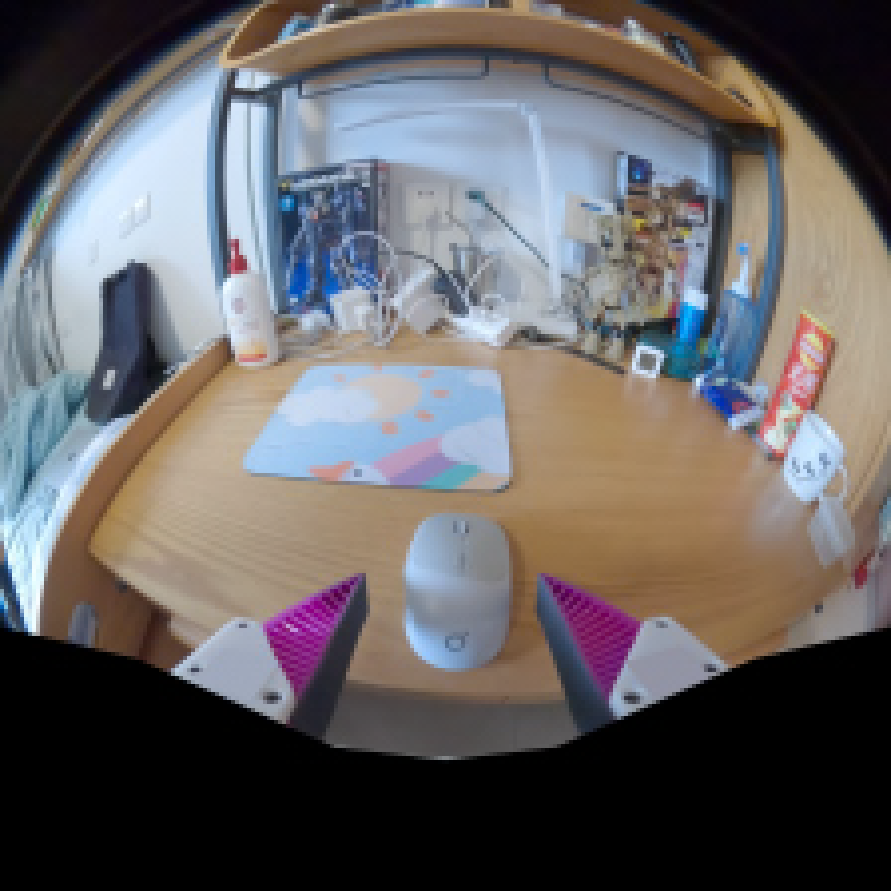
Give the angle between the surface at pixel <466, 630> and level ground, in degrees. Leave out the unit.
40
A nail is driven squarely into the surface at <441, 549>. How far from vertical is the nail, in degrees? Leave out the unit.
11
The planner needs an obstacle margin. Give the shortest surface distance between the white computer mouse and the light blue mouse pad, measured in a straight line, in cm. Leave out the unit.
5.5
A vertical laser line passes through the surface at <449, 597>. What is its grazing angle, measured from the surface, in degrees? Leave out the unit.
78
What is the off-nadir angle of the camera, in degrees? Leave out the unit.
50
